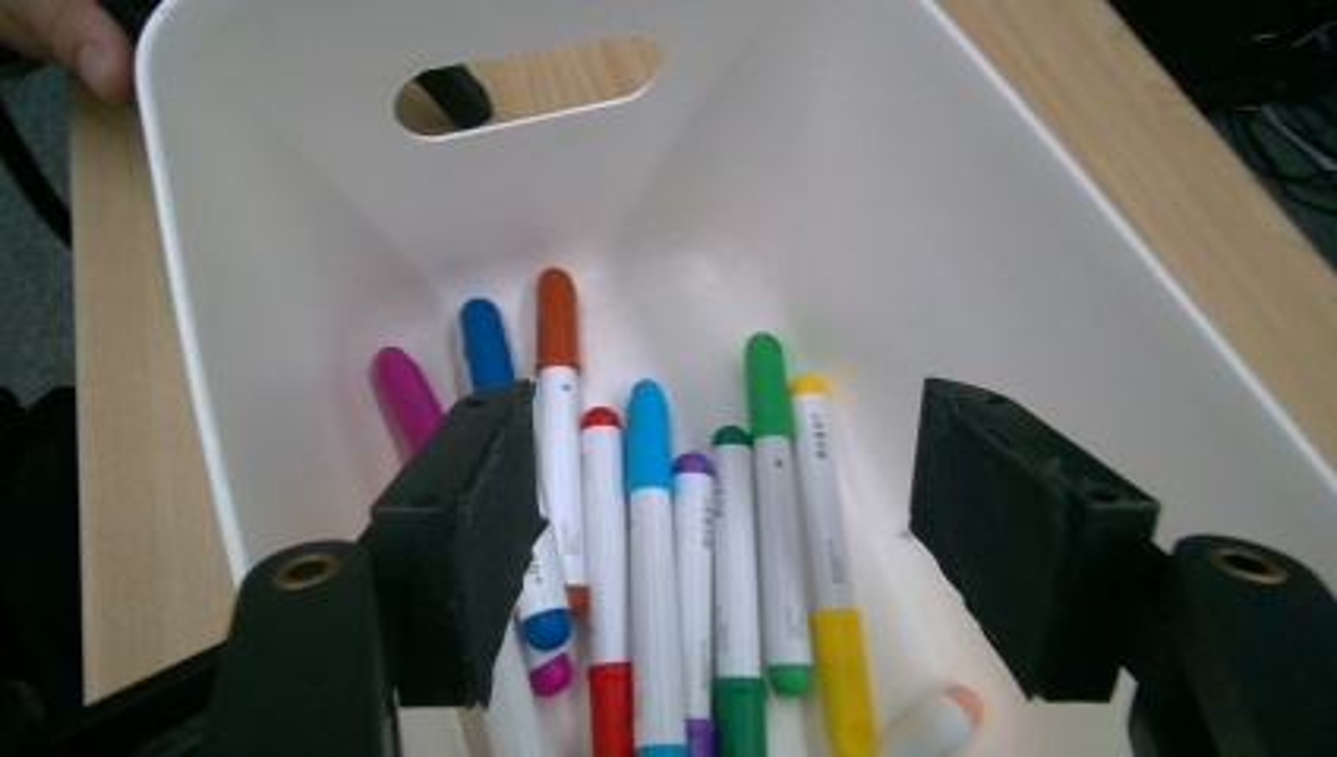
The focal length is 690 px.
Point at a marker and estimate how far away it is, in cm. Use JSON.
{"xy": [786, 645], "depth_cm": 22.3}
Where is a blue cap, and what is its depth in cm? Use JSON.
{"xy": [648, 408], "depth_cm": 25.0}
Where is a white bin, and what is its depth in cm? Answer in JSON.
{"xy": [824, 197], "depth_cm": 24.1}
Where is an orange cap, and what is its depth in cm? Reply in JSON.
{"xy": [559, 339], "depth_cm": 25.9}
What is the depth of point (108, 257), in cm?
26.5
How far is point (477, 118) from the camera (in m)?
0.315
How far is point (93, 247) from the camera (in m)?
0.266
